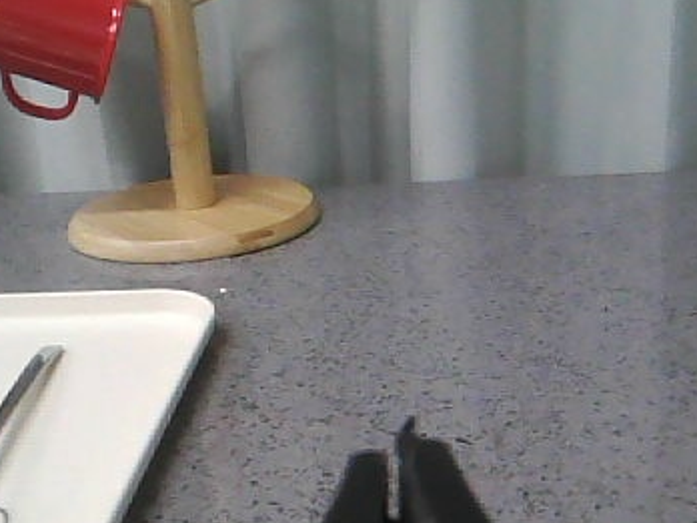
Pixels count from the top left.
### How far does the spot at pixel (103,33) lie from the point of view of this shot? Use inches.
20.8 inches

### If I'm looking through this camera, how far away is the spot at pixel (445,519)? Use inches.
3.7 inches

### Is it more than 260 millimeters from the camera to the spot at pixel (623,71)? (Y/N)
Y

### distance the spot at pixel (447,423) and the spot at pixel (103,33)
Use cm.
29.6 centimeters

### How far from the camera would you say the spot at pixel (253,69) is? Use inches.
26.3 inches

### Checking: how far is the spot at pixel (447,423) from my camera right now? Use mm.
361 millimeters

